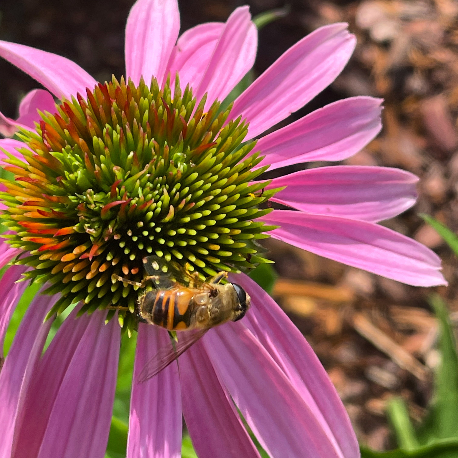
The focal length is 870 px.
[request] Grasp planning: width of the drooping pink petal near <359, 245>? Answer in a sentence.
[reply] It's about 0.6 cm across.
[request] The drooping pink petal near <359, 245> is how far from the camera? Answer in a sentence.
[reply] It's 12.3 cm away.
